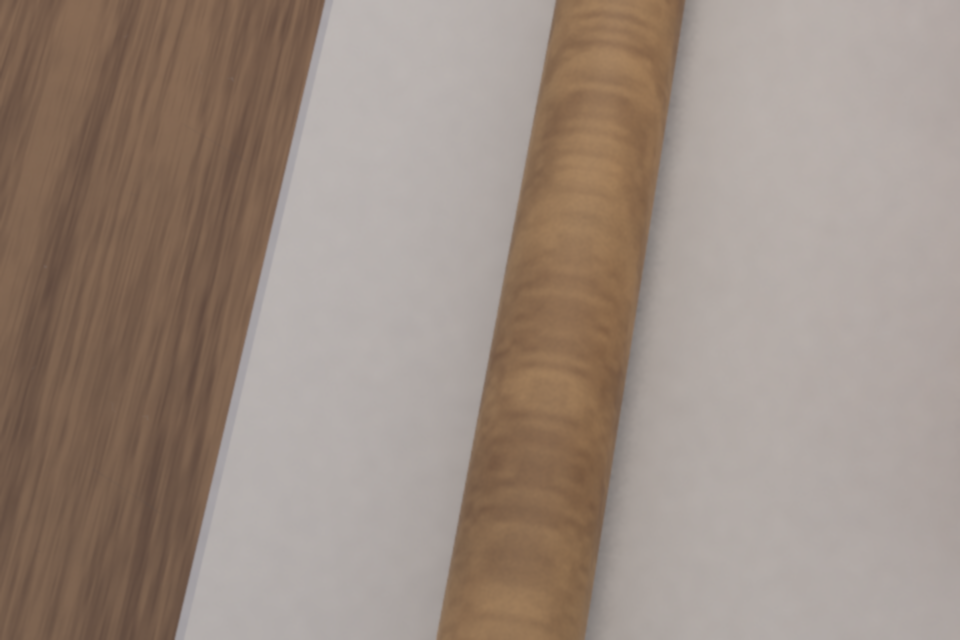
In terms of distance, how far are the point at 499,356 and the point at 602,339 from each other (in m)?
0.02

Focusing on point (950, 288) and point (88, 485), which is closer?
point (950, 288)

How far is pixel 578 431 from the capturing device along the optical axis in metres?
0.42

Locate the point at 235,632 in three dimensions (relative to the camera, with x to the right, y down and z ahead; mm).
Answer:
(-43, 55, 429)

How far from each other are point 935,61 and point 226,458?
0.16 meters

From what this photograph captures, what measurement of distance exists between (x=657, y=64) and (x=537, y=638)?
0.12 meters

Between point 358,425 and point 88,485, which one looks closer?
point 358,425

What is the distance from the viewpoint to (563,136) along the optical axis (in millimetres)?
448

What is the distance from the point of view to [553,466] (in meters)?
0.42

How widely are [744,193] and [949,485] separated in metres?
0.07

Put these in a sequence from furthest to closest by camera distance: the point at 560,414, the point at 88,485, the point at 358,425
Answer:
1. the point at 88,485
2. the point at 358,425
3. the point at 560,414

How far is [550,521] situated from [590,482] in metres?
0.01

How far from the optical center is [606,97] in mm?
450

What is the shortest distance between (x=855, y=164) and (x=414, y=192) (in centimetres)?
8.6

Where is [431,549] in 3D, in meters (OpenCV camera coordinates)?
(-0.009, 0.041, 0.436)

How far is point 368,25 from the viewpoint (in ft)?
1.60

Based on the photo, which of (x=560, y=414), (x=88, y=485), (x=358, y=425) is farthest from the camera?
(x=88, y=485)

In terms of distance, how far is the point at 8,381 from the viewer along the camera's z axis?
1.44 meters

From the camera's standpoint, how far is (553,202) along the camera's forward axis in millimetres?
441

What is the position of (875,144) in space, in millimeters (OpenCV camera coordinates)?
(77, -34, 474)

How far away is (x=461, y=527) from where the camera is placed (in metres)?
0.42

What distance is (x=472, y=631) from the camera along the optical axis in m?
0.40

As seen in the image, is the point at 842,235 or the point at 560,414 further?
the point at 842,235
